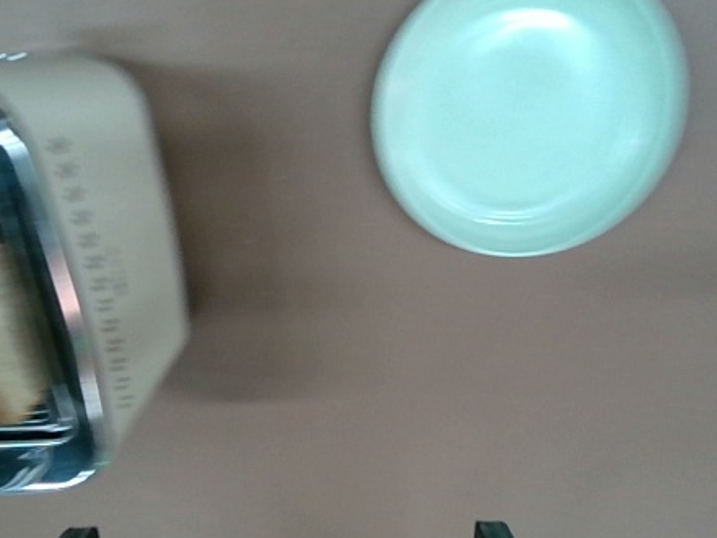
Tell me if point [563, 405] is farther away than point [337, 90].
Yes.

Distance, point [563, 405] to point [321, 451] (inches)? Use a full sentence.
Point [563, 405] and point [321, 451] are 8.5 inches apart.

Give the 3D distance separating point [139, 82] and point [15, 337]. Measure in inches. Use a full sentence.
The actual distance between point [139, 82] and point [15, 337] is close to 8.8 inches.

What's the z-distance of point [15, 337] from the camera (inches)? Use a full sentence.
The depth of point [15, 337] is 12.5 inches.

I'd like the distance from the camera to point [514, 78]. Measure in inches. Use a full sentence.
The distance from the camera to point [514, 78] is 17.4 inches.

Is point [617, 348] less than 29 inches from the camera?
Yes.

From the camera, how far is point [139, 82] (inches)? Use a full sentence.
In camera coordinates, point [139, 82] has a depth of 18.1 inches.

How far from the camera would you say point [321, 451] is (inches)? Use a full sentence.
In this image, the depth of point [321, 451] is roughly 22.2 inches.

